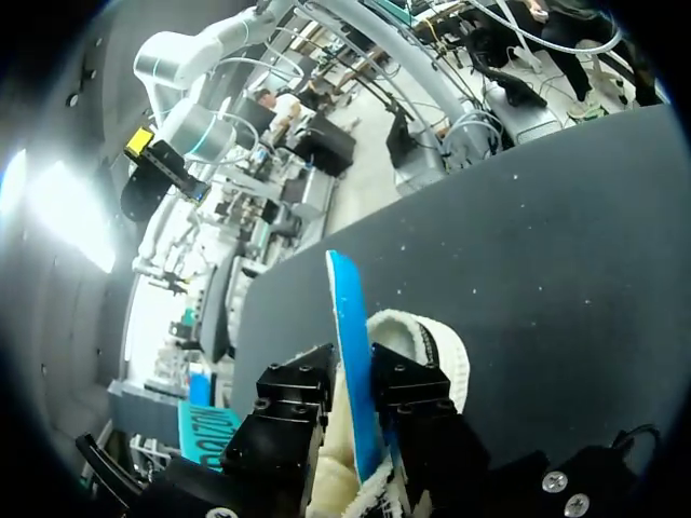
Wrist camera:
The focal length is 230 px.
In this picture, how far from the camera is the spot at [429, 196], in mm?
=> 213
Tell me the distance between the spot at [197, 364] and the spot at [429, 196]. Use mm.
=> 1854
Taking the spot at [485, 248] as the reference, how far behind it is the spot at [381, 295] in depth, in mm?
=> 68
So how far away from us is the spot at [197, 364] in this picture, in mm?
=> 1312
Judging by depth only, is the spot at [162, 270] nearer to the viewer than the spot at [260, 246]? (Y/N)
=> Y
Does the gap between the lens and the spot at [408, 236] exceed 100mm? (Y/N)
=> Y
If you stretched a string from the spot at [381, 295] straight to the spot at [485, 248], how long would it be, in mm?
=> 107
